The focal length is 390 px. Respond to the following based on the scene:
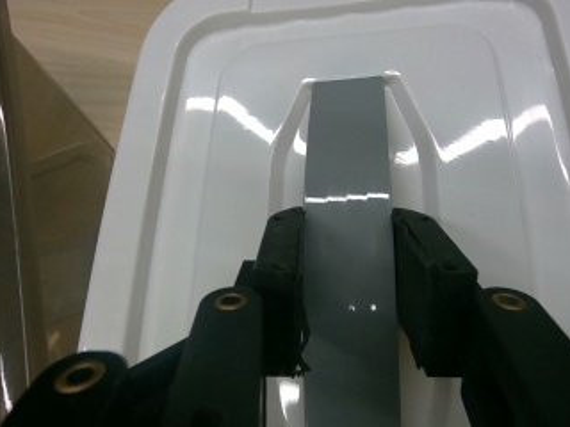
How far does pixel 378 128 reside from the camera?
0.434 feet

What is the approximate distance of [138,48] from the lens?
1.061ft

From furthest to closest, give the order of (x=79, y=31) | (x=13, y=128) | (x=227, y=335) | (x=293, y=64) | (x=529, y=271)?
(x=79, y=31), (x=293, y=64), (x=13, y=128), (x=529, y=271), (x=227, y=335)

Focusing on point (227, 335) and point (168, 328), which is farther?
point (168, 328)

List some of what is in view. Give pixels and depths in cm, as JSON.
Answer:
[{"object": "lid", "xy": [517, 178], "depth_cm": 13.6}]

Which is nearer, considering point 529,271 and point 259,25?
point 529,271

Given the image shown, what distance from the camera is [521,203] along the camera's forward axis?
13.1 centimetres

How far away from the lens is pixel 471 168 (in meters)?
0.14

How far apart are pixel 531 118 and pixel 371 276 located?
0.342 ft

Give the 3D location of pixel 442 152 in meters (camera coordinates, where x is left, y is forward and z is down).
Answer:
(-0.064, 0.153, -0.025)

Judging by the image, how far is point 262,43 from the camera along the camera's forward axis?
0.643 ft

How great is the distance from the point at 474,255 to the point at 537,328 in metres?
0.07

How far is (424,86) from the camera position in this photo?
16.5 centimetres

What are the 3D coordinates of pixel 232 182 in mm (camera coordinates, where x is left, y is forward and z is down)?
(23, 176, -14)

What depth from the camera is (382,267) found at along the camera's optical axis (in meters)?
0.10

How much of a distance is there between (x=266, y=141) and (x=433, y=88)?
77mm

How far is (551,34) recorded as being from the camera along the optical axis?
155 millimetres

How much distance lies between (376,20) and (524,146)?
0.304 feet
